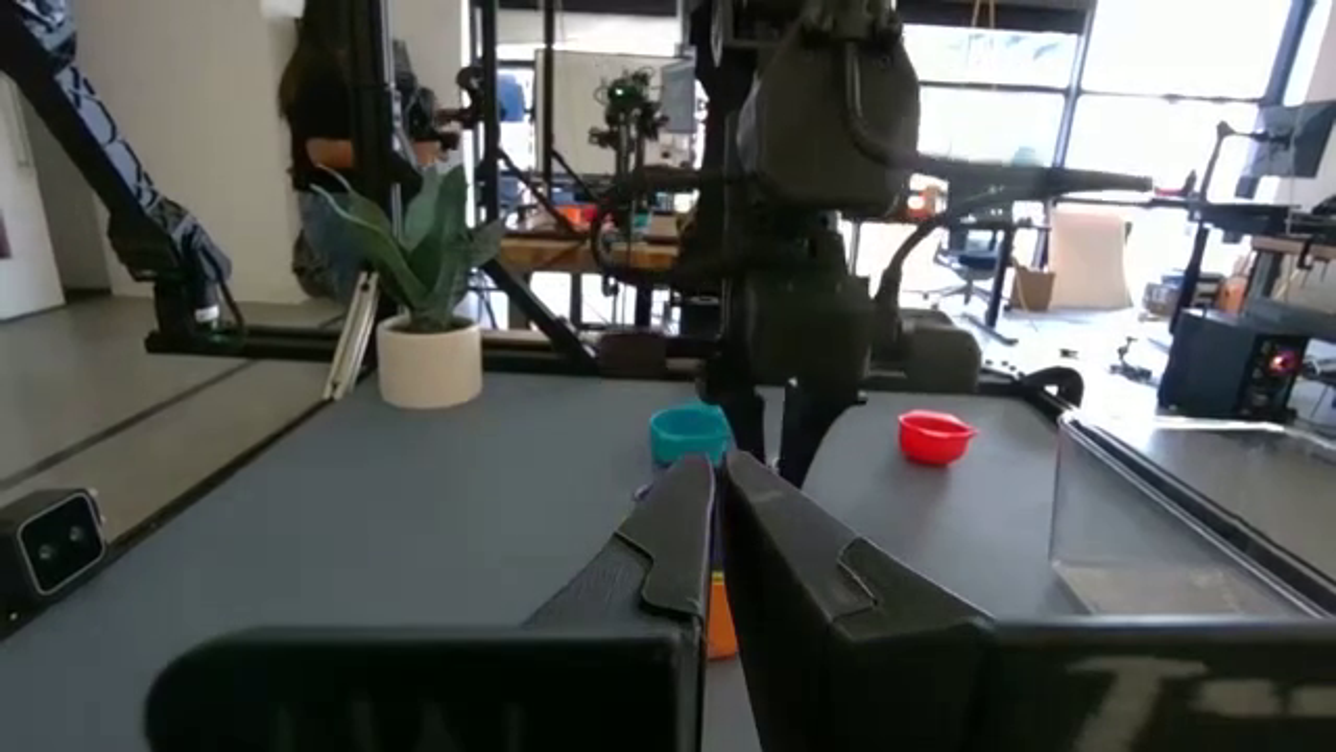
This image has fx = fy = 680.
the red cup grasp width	6 cm
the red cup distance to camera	56 cm
